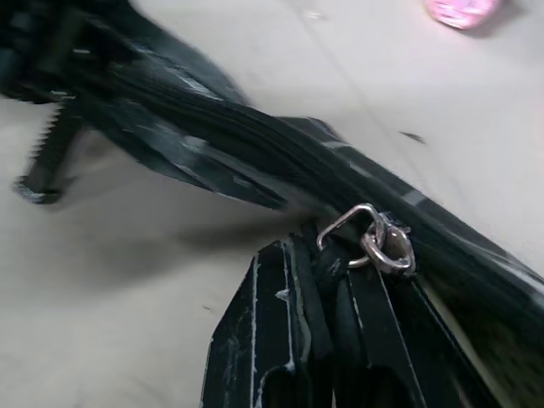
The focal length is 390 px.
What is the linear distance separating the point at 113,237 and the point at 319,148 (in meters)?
0.086

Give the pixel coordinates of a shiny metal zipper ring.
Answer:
(374, 239)

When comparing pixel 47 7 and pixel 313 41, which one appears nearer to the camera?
pixel 47 7

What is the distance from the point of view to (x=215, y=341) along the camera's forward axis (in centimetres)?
6.3

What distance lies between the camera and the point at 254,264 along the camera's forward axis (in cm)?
7.7

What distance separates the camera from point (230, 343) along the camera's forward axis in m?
0.061

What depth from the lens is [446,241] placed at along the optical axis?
0.078 m

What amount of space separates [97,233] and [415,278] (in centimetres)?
11.3

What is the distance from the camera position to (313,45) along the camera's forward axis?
0.247 meters

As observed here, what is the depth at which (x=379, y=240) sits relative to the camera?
0.076 meters

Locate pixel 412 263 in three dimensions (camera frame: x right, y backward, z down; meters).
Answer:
(0.026, -0.072, 0.011)

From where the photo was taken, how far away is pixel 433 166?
0.212m

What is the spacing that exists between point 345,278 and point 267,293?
1.6cm

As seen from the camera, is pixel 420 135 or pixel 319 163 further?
pixel 420 135

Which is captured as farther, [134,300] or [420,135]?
[420,135]

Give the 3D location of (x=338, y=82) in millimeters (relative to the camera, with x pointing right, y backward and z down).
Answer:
(40, -232, -73)

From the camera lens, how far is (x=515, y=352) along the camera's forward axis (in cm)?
6.7

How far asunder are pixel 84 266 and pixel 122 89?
6.4 centimetres
